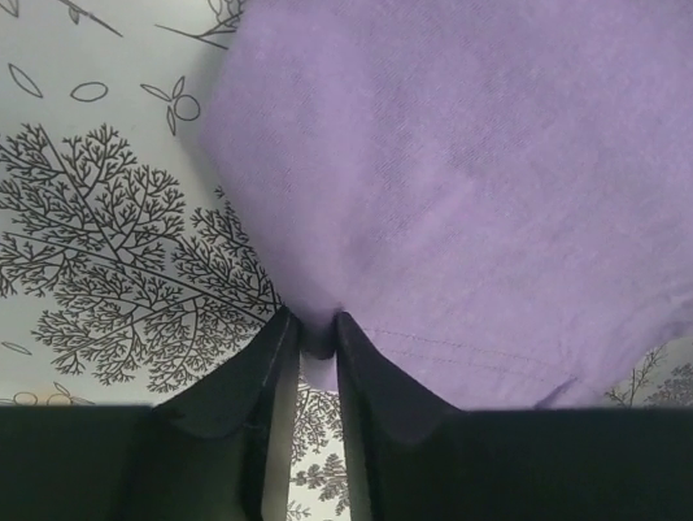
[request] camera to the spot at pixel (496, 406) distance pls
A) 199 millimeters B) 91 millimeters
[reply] A) 199 millimeters
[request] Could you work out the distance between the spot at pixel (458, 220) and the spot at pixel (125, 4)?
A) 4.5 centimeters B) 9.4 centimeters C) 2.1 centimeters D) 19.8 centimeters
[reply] B) 9.4 centimeters
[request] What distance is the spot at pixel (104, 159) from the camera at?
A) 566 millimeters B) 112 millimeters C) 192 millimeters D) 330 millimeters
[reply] B) 112 millimeters
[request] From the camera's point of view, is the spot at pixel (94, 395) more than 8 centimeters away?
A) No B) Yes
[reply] B) Yes
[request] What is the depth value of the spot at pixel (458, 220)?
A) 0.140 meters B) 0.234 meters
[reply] A) 0.140 meters
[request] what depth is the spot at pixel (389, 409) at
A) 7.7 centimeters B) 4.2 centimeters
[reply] A) 7.7 centimeters
